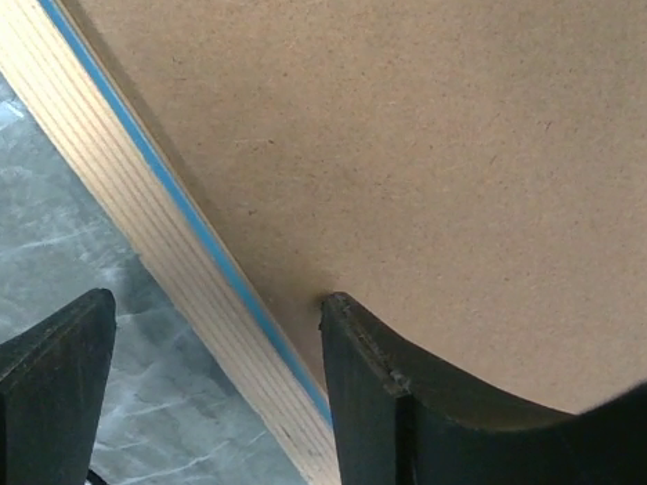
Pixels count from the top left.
depth at the spot at pixel 643,194 ... 158 millimetres
the spot at pixel 599,213 z distance from camera ... 158 millimetres
camera depth of the spot at pixel 340,285 ... 157 millimetres
